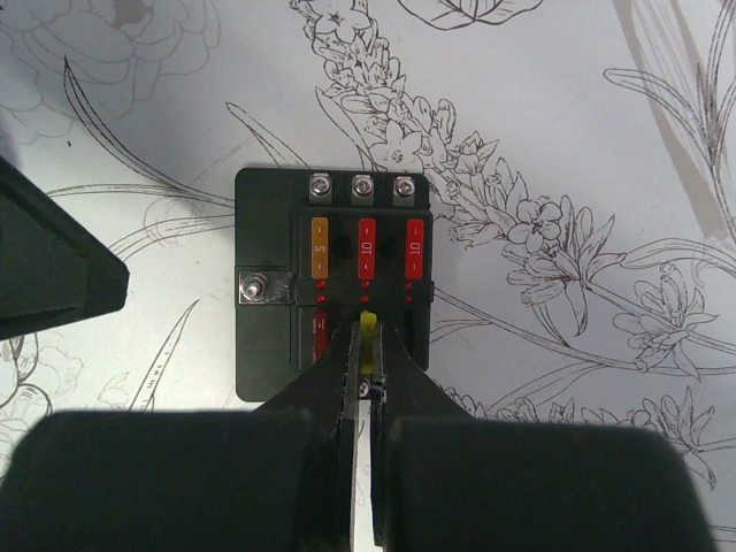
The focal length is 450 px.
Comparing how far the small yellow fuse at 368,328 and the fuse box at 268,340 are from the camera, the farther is the fuse box.
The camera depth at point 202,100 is 0.161 metres.
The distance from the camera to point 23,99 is 0.155 metres.
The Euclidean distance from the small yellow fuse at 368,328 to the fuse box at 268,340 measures 0.046 metres.
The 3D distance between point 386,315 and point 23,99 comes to 0.147 metres.
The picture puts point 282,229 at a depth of 0.162 metres.
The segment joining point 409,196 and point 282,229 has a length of 0.048 metres.
